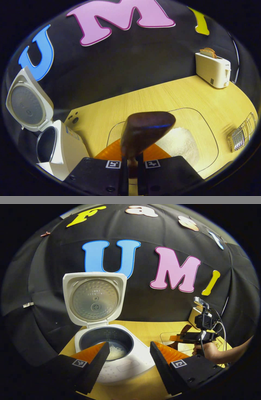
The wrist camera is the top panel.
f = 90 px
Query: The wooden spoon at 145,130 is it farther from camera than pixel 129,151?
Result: nope
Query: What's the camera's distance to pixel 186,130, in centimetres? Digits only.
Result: 19.3
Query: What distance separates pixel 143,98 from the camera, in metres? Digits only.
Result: 0.423
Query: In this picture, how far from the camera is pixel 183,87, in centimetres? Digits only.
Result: 38.6
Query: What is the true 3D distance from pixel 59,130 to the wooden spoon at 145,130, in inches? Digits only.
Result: 9.3
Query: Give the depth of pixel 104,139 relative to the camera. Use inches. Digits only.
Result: 11.3
